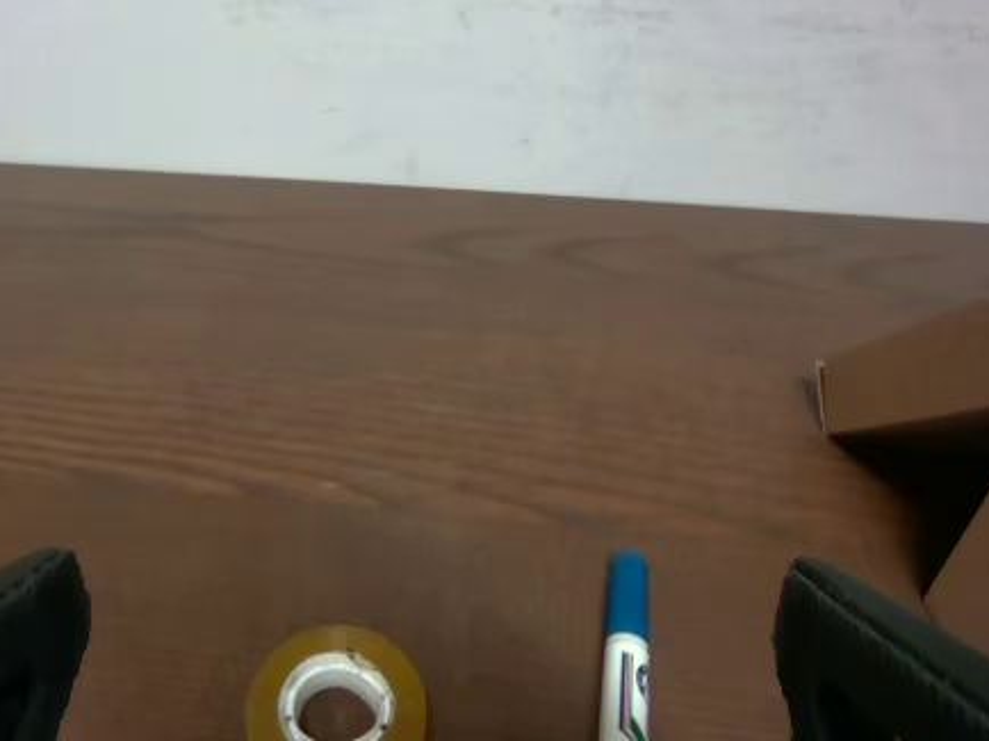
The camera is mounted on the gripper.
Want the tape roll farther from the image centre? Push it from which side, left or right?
right
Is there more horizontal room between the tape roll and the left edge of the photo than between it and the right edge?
no
